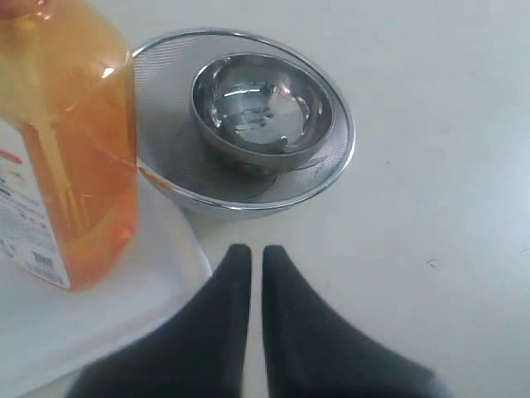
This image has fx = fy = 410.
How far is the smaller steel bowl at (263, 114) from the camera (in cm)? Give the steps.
True span ≈ 13.7 cm
Opposite edges: (191, 113), (334, 113)
Apparent span = 334 − 191 = 143 px
Depth = focal length × true span / apparent span = 410 × 13.7 / 143 = 39.3 cm
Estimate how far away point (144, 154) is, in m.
0.383
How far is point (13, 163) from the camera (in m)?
0.194
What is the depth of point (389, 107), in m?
0.534
